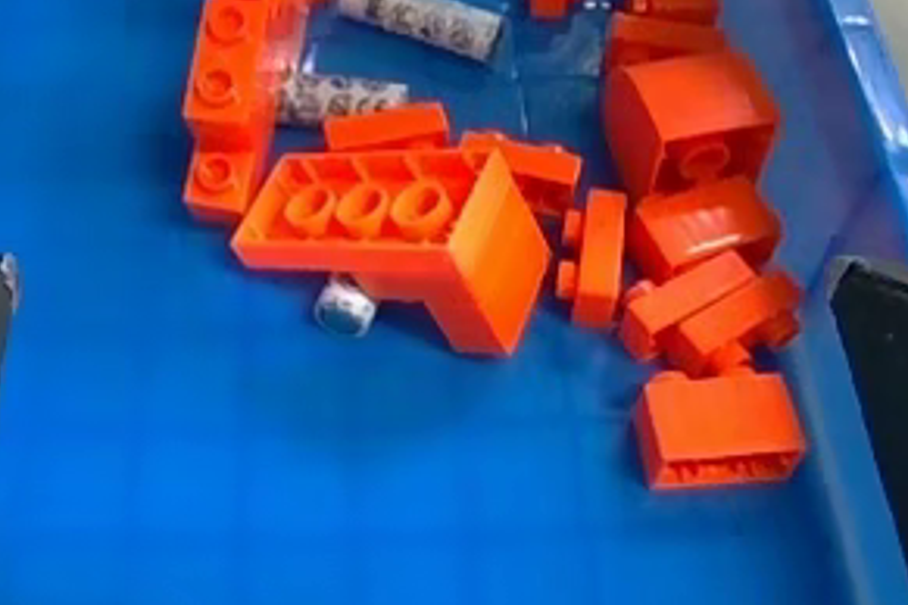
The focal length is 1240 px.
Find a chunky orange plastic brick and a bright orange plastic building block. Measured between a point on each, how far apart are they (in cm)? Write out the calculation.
Chunky orange plastic brick: pixel (688, 226), depth ≈ 26.8 cm
Bright orange plastic building block: pixel (731, 428), depth ≈ 24.7 cm
Offset across the image ≈ 4.1 cm
Depth offset = 26.8 − 24.7 = 2.1 cm
Straight-line distance = √(offset across the image² + depth offset²) = √(4.1² + 2.1²) = 4.6 cm
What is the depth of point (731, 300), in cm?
26.0
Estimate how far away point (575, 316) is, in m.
0.277
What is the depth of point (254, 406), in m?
0.276
